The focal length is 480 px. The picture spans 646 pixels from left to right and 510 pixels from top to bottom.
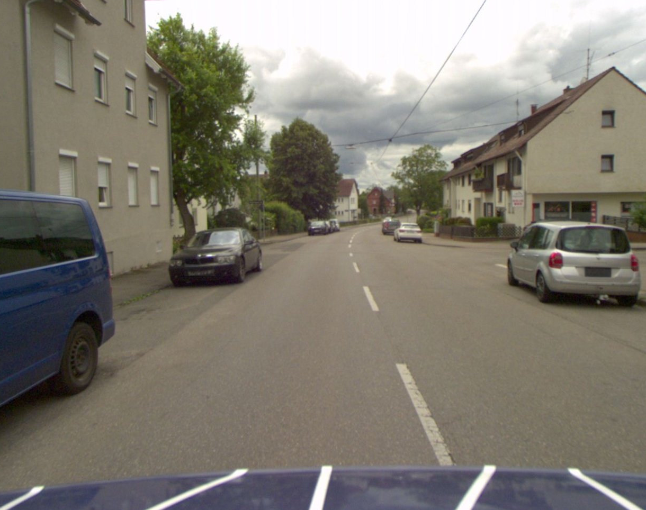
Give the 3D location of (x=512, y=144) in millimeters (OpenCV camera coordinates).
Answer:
(14156, -8321, 35370)

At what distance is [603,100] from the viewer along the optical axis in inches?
1142

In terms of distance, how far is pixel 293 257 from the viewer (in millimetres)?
21610

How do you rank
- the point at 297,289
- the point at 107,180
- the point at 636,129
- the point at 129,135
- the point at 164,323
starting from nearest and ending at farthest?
the point at 164,323, the point at 297,289, the point at 107,180, the point at 129,135, the point at 636,129

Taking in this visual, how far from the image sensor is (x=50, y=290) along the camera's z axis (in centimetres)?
427

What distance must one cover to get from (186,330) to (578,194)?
3015 cm

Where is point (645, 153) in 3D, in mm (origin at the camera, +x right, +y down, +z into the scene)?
(19873, -6303, 29111)

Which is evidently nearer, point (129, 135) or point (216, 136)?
point (129, 135)

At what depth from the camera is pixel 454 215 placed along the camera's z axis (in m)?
58.2

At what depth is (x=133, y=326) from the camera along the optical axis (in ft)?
27.8

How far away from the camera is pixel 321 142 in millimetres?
65431

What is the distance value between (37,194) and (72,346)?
755 centimetres

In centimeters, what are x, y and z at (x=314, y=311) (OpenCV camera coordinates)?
(-15, 102, 886)

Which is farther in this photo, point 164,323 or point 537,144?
point 537,144

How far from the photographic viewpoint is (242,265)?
1303cm

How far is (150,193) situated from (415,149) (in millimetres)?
60072

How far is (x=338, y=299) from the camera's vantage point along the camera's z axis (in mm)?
10341

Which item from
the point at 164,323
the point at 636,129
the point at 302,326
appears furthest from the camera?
the point at 636,129

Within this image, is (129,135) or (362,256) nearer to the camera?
(129,135)

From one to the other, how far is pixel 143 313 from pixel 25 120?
4846 mm

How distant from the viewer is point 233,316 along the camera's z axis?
894 cm

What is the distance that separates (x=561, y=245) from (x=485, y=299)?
6.86 feet

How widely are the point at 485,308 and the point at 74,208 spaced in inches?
400
